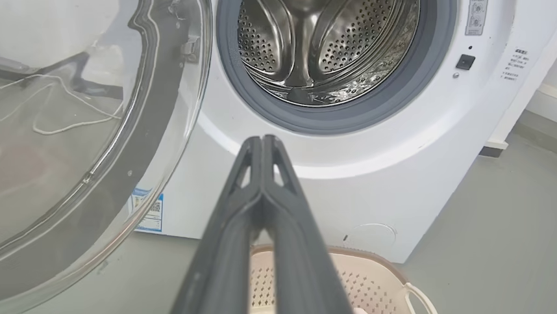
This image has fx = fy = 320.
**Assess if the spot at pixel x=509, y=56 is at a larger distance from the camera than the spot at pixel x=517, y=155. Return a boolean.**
False

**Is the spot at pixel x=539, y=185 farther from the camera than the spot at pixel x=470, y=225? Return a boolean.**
True

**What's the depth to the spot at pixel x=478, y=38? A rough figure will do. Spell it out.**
Forty-six centimetres.

